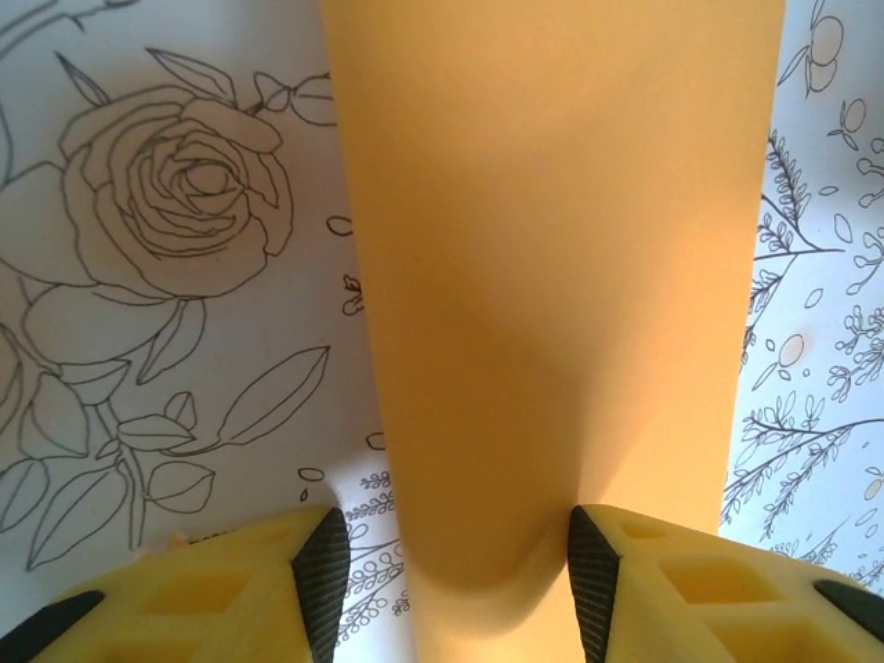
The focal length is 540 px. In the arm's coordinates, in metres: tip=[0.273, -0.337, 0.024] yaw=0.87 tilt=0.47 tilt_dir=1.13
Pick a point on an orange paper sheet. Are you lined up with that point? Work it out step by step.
Orange paper sheet: pixel (554, 158)
Going straight down, the gripper lands at: (442, 509)
Gap right in the picture ≈ 0.019 m
Gap up in the picture ≈ 0.061 m
Picture right, in the arm's axes = (cos(yaw), sin(yaw)) = (cos(0.87), sin(0.87)) = (0.645, 0.764)
Picture up, in the arm's axes = (-sin(yaw), cos(yaw)) = (-0.764, 0.645)
Move = gap right × picture right + gap up × picture up = 0.019 × (0.645, 0.764) + 0.061 × (-0.764, 0.645) = (-0.034, 0.054) m
New position = tip + move = (0.273, -0.337) + (-0.034, 0.054) = (0.239, -0.283) m
Distance to move = √((-0.034)² + 0.054²) = 0.064 m
Lined up (within 0.02 m)? 0.064 ≥ 0.02, so no
